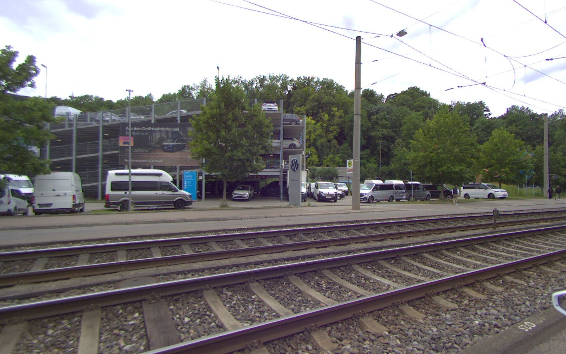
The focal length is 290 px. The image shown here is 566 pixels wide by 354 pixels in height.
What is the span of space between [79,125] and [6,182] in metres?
18.1

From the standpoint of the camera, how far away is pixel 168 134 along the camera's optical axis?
92.6ft

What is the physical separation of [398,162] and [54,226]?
54335 millimetres

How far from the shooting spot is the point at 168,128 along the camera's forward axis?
28238mm

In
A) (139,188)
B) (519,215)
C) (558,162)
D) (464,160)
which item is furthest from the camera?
(558,162)

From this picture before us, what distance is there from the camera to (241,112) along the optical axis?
62.4 ft

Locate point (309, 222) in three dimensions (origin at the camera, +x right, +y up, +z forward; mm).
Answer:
(805, -1386, 9721)

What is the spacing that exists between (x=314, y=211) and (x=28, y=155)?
1486 cm

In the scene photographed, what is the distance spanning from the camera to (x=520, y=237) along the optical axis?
25.8ft

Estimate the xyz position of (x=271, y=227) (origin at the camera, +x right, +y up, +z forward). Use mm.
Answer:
(-373, -1314, 8151)

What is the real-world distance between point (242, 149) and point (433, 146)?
21.1 metres

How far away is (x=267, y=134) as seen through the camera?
19.4 metres

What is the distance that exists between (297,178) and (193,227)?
487 inches

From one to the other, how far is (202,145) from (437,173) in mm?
24899

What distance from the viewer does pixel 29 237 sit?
7487 mm

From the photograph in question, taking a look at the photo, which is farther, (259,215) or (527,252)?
(259,215)

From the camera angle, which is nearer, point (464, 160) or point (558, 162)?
point (464, 160)

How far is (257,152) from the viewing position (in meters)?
19.3

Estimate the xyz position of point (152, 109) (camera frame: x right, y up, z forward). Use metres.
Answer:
(-12.94, 6.49, 28.27)

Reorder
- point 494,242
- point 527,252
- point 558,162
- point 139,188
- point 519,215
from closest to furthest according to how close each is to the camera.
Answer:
point 527,252
point 494,242
point 519,215
point 139,188
point 558,162

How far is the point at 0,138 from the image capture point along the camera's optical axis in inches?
491

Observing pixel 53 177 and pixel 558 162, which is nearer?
pixel 53 177

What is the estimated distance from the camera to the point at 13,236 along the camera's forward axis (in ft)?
25.3
